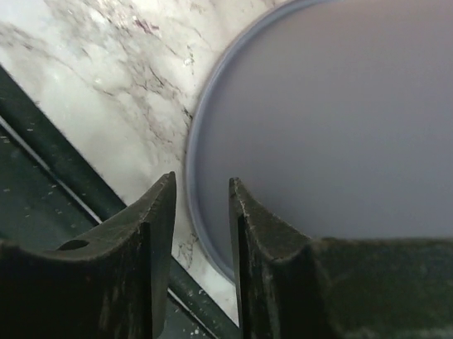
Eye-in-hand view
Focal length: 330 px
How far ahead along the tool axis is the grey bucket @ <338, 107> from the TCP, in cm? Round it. 2cm
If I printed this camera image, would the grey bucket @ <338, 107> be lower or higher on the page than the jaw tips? higher
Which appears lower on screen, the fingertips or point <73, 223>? point <73, 223>
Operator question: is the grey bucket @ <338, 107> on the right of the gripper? yep
